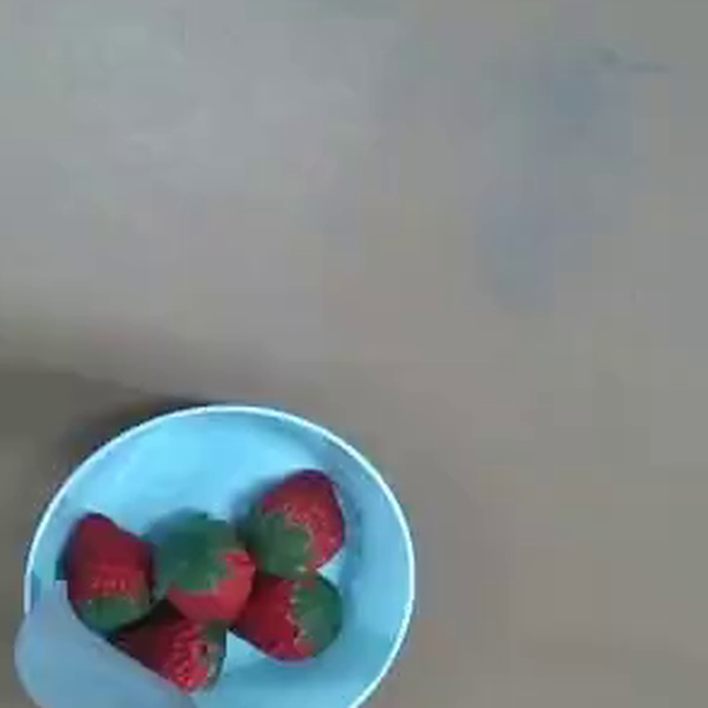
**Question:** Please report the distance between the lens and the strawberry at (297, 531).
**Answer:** 29.1 centimetres

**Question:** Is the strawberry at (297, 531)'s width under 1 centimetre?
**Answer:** nope

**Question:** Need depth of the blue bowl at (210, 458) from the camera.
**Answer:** 30.8 centimetres

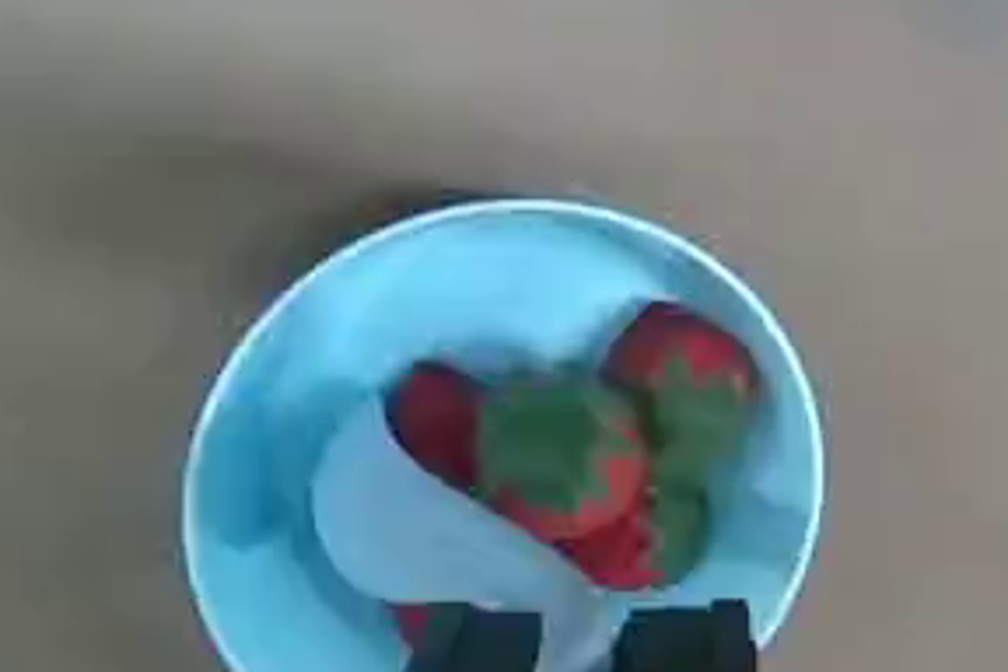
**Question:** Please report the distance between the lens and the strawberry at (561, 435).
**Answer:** 25.9 centimetres

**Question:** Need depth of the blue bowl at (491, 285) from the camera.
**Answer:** 27.8 centimetres

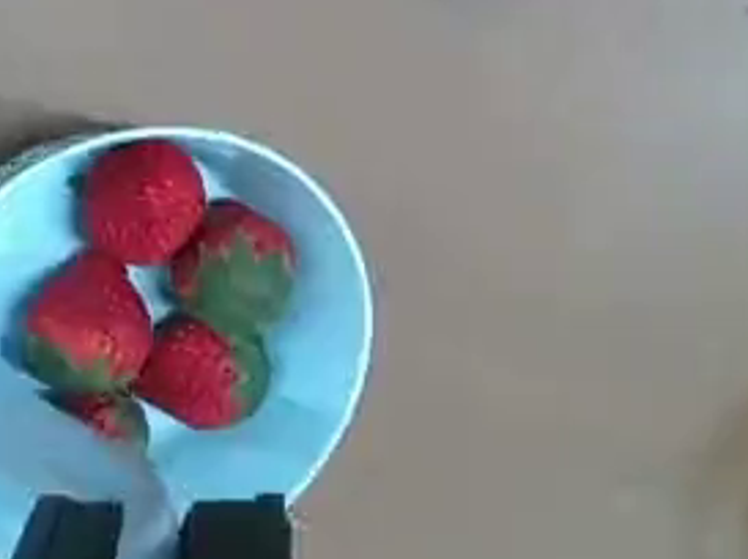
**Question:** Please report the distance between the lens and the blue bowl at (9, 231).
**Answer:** 26.4 centimetres

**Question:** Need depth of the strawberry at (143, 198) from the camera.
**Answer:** 25.1 centimetres

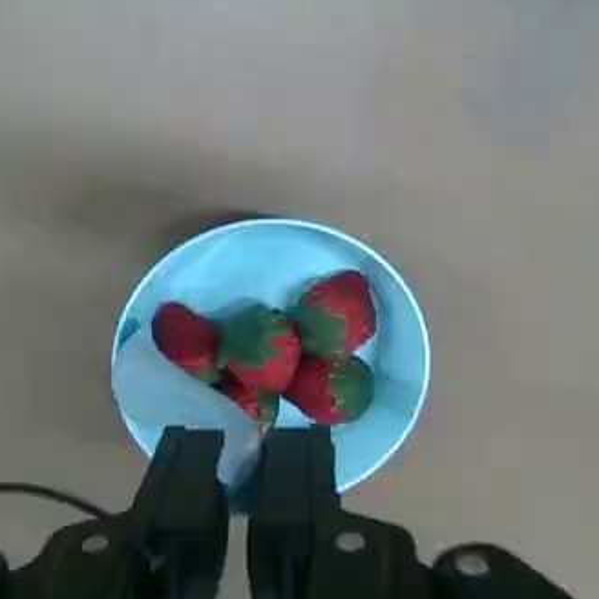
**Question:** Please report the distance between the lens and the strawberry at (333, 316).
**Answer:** 27.4 centimetres

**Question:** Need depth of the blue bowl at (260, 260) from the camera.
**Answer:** 29.2 centimetres

